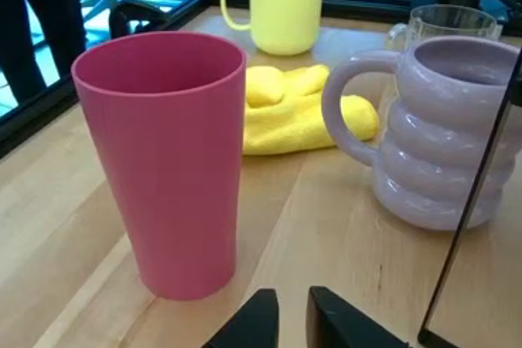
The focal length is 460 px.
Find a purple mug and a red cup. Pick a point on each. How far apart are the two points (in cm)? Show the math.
Purple mug: at (437, 98), depth ≈ 25.0 cm
Red cup: at (157, 79), depth ≈ 23.7 cm
Gap in the image plane ≈ 15.1 cm
Depth gap = 25.0 - 23.7 = 1.3 cm
Straight-line distance = sqrt(gap in the image plane^2 + depth gap^2) = sqrt(15.1^2 + 1.3^2) = 15.2 cm
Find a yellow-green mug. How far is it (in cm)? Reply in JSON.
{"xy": [293, 27], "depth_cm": 53.5}
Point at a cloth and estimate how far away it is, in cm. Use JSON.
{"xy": [283, 94], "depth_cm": 43.1}
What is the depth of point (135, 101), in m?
0.179
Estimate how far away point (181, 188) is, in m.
0.214
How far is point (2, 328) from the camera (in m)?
0.253
